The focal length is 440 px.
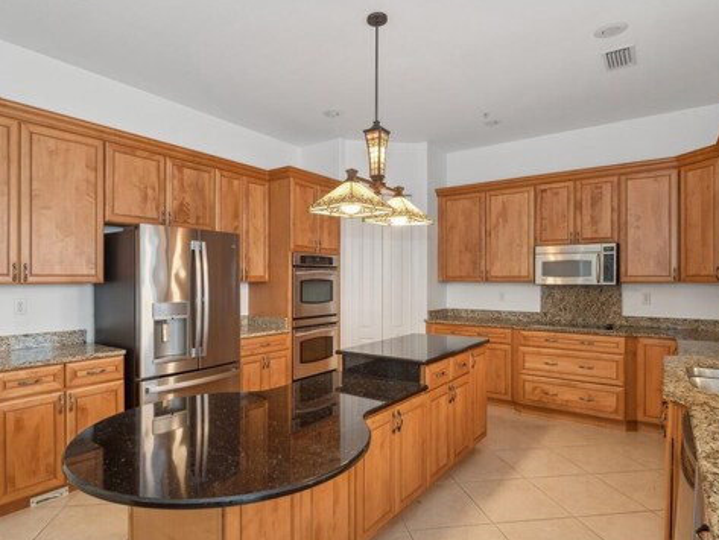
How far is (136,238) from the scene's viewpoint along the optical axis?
2.99 meters

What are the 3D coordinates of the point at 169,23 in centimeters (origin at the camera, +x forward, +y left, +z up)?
(271, 119, 153)

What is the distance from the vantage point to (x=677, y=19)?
286 cm

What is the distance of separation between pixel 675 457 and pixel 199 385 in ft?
9.73

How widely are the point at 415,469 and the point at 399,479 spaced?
20cm

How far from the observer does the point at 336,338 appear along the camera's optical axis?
4773mm

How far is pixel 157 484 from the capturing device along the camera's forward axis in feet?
3.72

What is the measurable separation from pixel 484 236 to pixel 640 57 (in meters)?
2.26

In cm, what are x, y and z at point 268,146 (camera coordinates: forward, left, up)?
(499, 105, 140)

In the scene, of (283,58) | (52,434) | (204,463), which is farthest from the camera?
(283,58)

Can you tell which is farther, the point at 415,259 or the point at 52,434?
the point at 415,259

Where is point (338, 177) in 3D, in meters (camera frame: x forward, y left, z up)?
(5.11, 0.26, 1.06)

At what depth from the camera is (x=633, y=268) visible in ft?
14.7

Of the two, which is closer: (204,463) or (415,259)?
(204,463)

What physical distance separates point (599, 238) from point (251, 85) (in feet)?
12.0

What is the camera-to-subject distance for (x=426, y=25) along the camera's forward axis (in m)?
2.83

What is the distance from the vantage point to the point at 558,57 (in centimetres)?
331

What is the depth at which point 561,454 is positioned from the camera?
3638 millimetres

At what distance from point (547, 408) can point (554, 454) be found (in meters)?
1.01

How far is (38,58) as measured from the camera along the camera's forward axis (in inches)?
119

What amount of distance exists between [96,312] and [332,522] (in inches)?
98.8

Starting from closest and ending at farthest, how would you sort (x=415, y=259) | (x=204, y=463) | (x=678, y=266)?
(x=204, y=463), (x=678, y=266), (x=415, y=259)

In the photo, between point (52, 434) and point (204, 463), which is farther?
point (52, 434)
